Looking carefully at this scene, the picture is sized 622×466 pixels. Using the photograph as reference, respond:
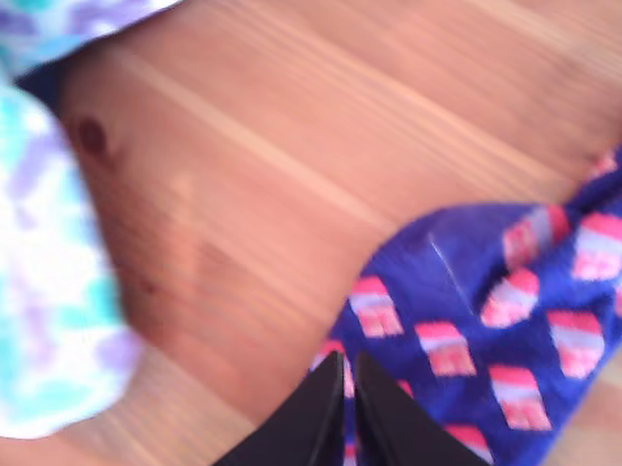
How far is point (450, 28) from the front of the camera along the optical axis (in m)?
0.23

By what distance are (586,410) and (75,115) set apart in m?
0.23

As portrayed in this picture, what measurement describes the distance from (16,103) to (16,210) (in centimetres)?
3.8

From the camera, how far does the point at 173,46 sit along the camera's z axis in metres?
0.25

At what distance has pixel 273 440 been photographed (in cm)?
9.0

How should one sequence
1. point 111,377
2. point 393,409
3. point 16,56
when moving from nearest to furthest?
point 393,409
point 111,377
point 16,56

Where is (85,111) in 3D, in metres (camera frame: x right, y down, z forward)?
(-0.096, -0.052, 0.259)

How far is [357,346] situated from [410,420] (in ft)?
0.37

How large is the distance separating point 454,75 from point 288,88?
6.5cm

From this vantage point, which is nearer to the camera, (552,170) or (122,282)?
(552,170)

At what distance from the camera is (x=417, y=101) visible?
0.22 meters

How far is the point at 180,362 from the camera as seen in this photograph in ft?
0.77

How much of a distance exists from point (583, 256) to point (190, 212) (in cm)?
14.8

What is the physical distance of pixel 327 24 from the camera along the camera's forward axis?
237 mm

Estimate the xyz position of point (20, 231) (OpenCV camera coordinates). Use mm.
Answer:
(-104, 0, 219)

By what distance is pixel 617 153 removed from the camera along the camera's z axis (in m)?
0.19

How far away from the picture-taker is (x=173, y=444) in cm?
23.1

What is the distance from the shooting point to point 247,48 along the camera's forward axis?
0.24 m

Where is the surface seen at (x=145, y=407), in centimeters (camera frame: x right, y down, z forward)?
(-6.5, 6.9, 23.6)

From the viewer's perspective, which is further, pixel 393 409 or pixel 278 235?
pixel 278 235

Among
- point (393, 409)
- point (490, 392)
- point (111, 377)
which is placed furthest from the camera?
point (111, 377)

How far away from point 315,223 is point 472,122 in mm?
70

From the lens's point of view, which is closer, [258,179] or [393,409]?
[393,409]
